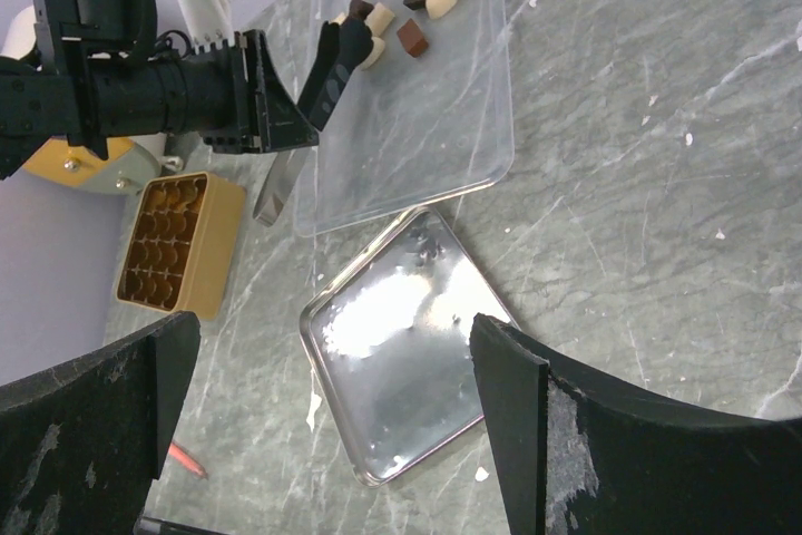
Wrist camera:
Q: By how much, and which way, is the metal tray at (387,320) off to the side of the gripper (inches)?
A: 1.4 right
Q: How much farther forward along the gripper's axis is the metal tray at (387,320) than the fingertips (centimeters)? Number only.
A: 15.8
